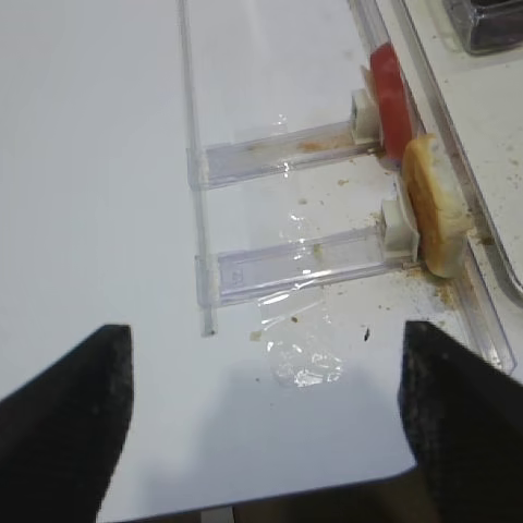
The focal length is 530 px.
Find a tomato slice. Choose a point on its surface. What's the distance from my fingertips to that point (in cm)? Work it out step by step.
Where the fingertips would meet: at (267, 359), depth ≈ 12.1 cm
Tomato slice: at (386, 71), depth ≈ 36.3 cm
Ahead = object depth - fingertip depth = 36.3 - 12.1 = 24.2 cm
Right of the fingertips ≈ 8.2 cm
Down from the fingertips ≈ -13.9 cm
Straight-line distance = √(ahead² + right² + down²) = √(24.2² + 8.2² + (-13.9)²) = 29.1 cm
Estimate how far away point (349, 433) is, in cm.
31.6
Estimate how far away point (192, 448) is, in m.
0.326
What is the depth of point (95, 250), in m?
0.410
